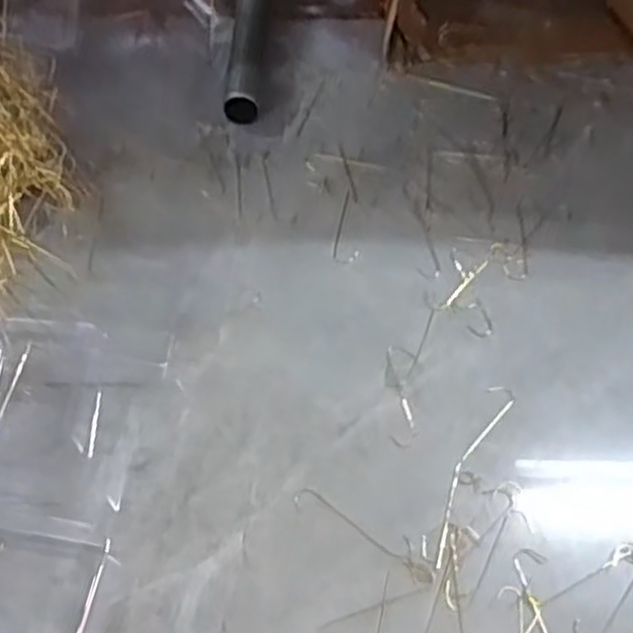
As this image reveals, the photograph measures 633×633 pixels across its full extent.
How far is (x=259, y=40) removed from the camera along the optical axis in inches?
22.62

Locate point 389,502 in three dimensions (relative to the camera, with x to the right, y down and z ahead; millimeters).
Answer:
(37, 95, 369)

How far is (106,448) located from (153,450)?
24 mm

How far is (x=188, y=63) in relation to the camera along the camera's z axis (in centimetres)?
56.3

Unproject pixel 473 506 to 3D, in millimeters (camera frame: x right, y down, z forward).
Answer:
(79, 96, 370)

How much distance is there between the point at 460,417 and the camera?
15.76 inches

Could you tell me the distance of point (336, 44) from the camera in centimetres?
59.0

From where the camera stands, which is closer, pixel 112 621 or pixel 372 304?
pixel 112 621

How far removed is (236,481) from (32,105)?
0.794 feet

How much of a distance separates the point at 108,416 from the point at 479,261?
23.6 cm

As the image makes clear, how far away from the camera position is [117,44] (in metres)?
0.56

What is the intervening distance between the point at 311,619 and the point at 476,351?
7.04 inches

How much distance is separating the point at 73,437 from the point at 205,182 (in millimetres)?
194

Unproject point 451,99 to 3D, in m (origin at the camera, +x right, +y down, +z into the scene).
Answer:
(0.089, -0.138, 0.556)

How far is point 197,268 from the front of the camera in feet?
1.50

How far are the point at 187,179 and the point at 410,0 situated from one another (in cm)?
21.8

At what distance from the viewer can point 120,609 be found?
1.076 ft

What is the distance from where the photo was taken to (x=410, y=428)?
1.298 feet

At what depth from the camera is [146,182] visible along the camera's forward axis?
0.49 metres
